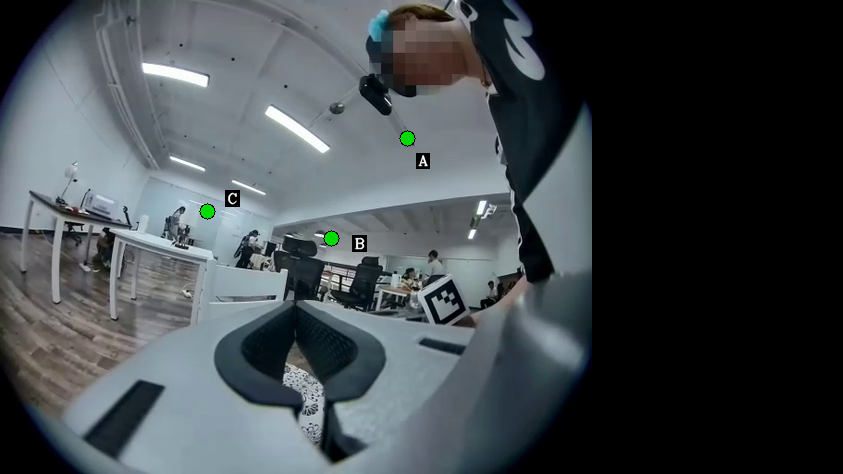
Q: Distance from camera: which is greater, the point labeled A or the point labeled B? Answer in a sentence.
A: When the point labeled A and the point labeled B are compared by camera distance, the farther is the point labeled B.
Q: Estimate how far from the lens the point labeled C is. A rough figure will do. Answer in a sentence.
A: Measured from the camera, the point labeled C is 16 ft away.
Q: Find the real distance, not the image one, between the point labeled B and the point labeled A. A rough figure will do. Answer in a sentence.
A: Between the point labeled B and the point labeled A, the distance is 17 ft.
